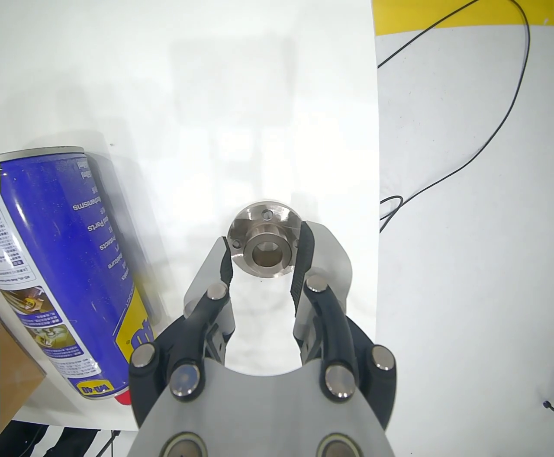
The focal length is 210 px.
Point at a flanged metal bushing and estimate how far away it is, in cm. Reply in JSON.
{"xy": [262, 237], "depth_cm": 13.1}
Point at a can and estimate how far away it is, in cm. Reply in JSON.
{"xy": [66, 280], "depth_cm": 10.6}
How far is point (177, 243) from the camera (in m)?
0.155
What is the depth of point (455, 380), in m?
1.004
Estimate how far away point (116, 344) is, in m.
0.130
